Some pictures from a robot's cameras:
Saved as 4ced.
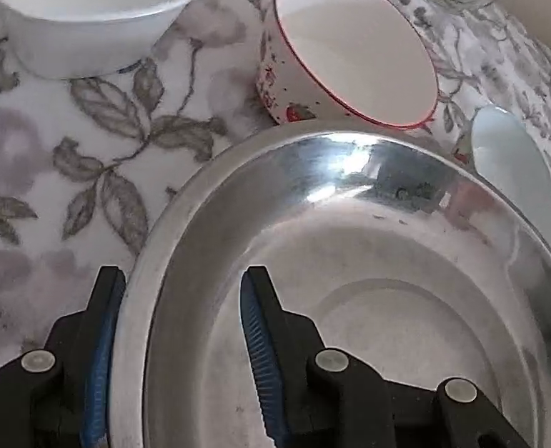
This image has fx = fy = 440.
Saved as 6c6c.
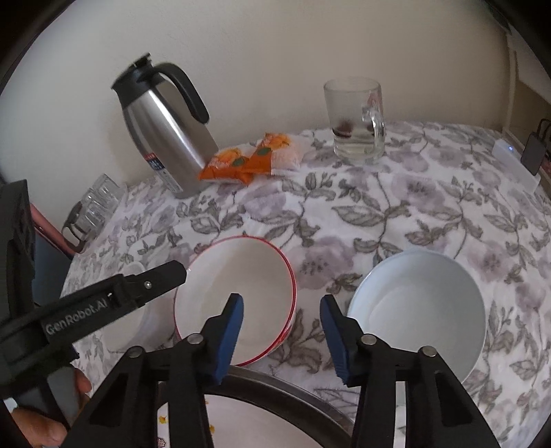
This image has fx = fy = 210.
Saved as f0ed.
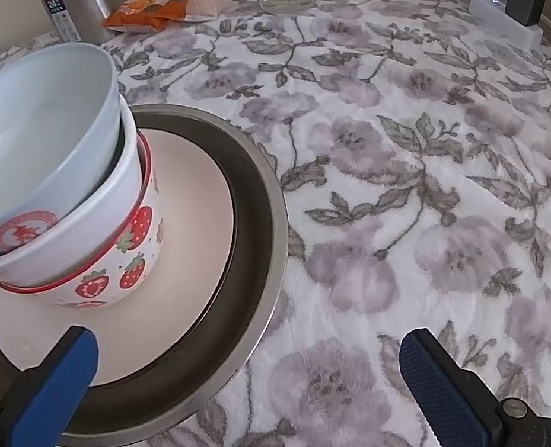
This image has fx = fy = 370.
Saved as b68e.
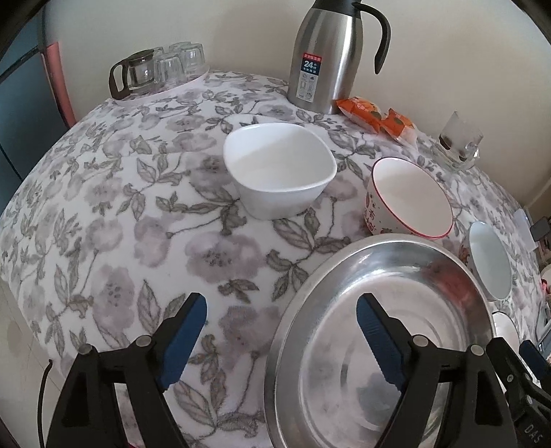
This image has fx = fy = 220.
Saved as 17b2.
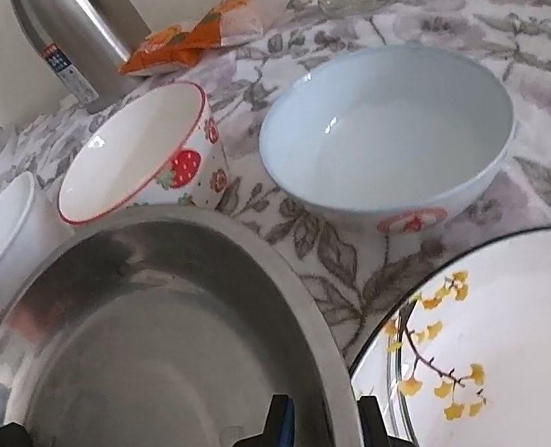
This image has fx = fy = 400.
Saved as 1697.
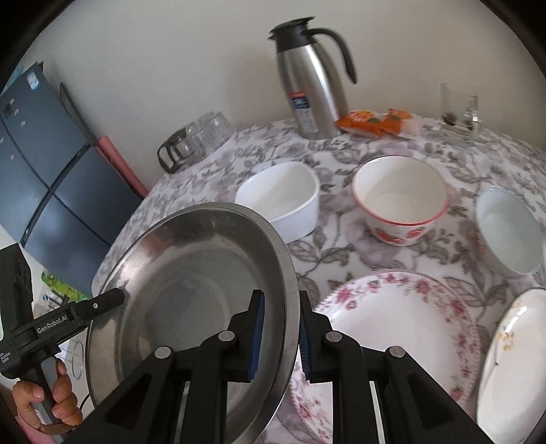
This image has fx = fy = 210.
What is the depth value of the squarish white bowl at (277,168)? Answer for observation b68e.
roughly 0.284 m
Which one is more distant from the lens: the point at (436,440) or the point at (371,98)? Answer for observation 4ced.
the point at (371,98)
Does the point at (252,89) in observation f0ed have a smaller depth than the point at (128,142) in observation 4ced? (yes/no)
no
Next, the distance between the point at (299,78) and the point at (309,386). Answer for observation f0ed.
roughly 0.287 m
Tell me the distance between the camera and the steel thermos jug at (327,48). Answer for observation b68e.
roughly 0.287 m
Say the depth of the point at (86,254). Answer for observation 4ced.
roughly 0.185 m
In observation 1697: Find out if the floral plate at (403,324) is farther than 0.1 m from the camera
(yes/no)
yes
